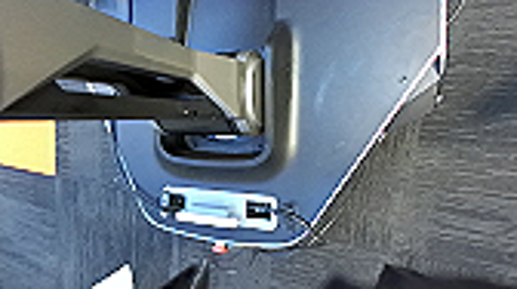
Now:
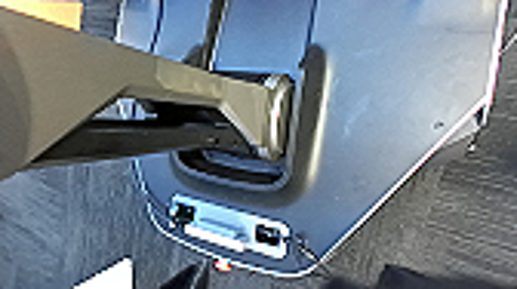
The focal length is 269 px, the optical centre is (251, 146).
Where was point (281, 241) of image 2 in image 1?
[272, 214]
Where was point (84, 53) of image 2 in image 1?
[48, 11]
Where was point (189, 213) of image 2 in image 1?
[180, 203]
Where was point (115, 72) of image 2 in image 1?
[81, 32]
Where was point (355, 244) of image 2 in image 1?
[348, 214]
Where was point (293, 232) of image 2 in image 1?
[281, 201]
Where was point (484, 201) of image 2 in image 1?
[462, 153]
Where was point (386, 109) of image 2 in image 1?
[353, 71]
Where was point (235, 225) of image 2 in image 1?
[226, 205]
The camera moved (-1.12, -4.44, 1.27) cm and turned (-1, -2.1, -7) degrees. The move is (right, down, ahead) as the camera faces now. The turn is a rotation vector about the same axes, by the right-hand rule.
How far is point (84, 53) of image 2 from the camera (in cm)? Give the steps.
Same point in image 1: (48, 11)
Lens distortion: small
Without the rotation = (48, 11) rotated by (1, 2.1, 7) degrees = (79, -14)
Disparity in y = -14 - 53 = -67 px
Pixels from centre = -14 - 146 = -160 px
Depth = (focal length * move down - pixels from centre * move ahead) / disparity = (269 * (-4.44) - (-160) * 1.27) / (-67) = (-1194.36 - (-203.2)) / (-67) = -991.16 / (-67) = 14.8 cm
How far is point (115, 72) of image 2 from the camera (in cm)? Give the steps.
Same point in image 1: (81, 32)
Lens distortion: small
Without the rotation = (81, 32) rotated by (1, 2.1, 7) degrees = (108, 10)
Disparity in y = 10 - 72 = -62 px
Pixels from centre = 10 - 146 = -136 px
Depth = (focal length * move down - pixels from centre * move ahead) / disparity = (269 * (-4.44) - (-136) * 1.27) / (-62) = (-1194.36 - (-172.72)) / (-62) = -1021.64 / (-62) = 16.5 cm
